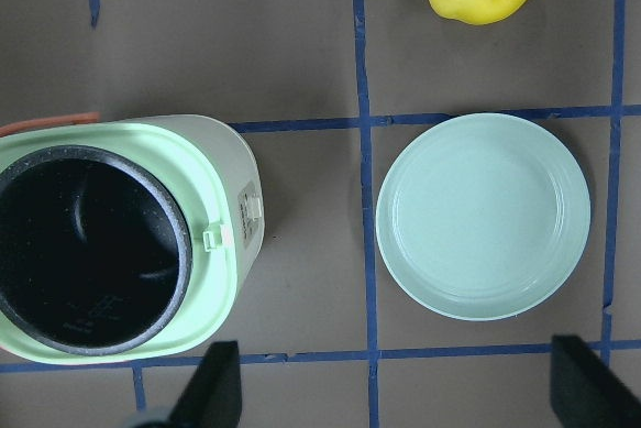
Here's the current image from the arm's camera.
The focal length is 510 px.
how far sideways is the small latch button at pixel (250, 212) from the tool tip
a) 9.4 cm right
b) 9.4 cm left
b
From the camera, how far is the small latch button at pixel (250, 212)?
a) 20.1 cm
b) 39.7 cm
b
